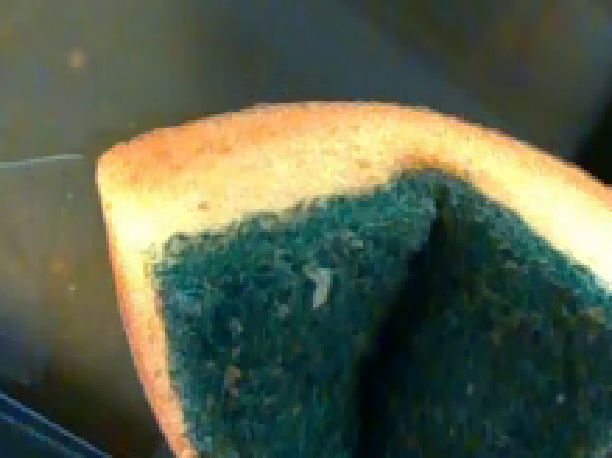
Between the folded orange-and-green sponge at (398, 367) and the spot at (60, 319), which is further from where the shot was taken?
A: the spot at (60, 319)
B: the folded orange-and-green sponge at (398, 367)
A
Between the spot at (375, 23) and the spot at (549, 235), which is further from where the shot was taken?
A: the spot at (549, 235)
B: the spot at (375, 23)
B
Between the spot at (403, 367) and the spot at (177, 65), which is further from where the shot was taken?
A: the spot at (177, 65)
B: the spot at (403, 367)
A
In this picture, how far from the camera is the spot at (546, 381)?
A: 7 cm
B: 3 cm
C: 5 cm
A
Measure how far the spot at (549, 235) and the spot at (60, 319) are from each other.
A: 39 cm
B: 16 cm
C: 25 cm
B
What is the true 3D distance from the spot at (546, 381) to the spot at (403, 367) in centimeters?
1 cm
What's the camera's distance to the spot at (428, 344)?
A: 10 cm
B: 7 cm
B
The folded orange-and-green sponge at (398, 367) is how far from the spot at (177, 65)?
A: 8 cm
B: 15 cm
B
